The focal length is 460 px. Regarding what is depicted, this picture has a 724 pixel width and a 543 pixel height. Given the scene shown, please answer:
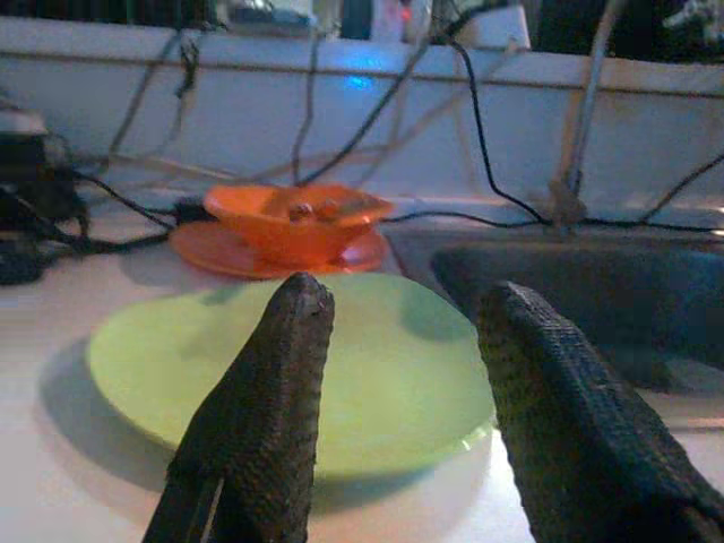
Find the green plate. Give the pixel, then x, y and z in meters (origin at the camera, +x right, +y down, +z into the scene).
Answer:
(379, 379), at (0.008, 0.062, 0.265)

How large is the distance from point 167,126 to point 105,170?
10.7 cm

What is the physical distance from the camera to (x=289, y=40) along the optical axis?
57.9cm

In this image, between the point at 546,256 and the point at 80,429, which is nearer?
the point at 80,429

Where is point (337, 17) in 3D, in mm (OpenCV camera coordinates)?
(-38, -360, 650)

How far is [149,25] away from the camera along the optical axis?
61.9 centimetres

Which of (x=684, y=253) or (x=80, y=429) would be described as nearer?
(x=80, y=429)

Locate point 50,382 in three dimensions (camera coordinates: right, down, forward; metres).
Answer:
(-0.178, 0.063, 0.261)

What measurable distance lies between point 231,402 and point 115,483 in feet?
0.555

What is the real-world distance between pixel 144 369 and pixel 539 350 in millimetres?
237

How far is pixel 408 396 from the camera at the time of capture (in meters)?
0.247

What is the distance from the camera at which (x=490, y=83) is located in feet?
2.049

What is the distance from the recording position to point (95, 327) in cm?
32.8

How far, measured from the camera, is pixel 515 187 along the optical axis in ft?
2.264

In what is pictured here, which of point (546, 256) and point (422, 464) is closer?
point (422, 464)

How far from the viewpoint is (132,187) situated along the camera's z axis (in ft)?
2.076

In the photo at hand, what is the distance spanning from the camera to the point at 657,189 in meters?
0.726

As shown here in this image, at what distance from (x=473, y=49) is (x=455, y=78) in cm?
4.1
